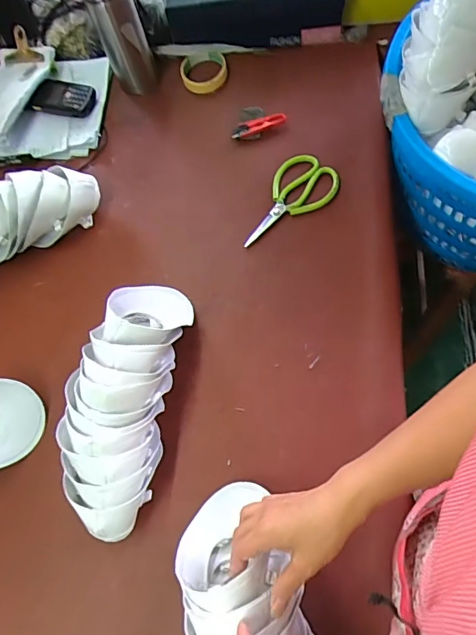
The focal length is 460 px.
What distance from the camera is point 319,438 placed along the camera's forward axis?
2.019 feet

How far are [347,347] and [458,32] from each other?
433mm

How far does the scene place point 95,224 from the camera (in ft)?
2.568

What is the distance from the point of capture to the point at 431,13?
2.011 ft

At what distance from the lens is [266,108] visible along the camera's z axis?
0.821m

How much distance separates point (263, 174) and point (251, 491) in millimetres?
511

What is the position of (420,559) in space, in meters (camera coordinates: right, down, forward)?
(0.160, 0.213, 0.406)

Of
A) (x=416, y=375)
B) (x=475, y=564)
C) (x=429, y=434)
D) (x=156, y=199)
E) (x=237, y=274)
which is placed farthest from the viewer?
(x=416, y=375)

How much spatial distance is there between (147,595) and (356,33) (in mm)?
984

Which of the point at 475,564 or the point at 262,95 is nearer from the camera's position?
the point at 475,564

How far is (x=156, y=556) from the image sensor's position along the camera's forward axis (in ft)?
1.924

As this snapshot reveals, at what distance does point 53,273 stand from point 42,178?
0.505 ft

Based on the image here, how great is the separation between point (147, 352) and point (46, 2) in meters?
0.820

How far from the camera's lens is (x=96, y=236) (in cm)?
77.5

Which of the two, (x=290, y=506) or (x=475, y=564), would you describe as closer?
(x=475, y=564)

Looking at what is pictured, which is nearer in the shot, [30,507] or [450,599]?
[450,599]

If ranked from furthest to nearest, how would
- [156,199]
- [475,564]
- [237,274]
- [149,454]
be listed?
1. [156,199]
2. [237,274]
3. [149,454]
4. [475,564]

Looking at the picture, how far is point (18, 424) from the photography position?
65.2 centimetres

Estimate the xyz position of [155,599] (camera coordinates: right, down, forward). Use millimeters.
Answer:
(-101, 347, 568)

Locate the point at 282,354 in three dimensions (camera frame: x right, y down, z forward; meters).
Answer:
(0.064, 0.053, 0.668)

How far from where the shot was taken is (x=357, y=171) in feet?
2.451

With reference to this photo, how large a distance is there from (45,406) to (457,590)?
1.818 feet

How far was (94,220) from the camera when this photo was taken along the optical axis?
0.783 metres
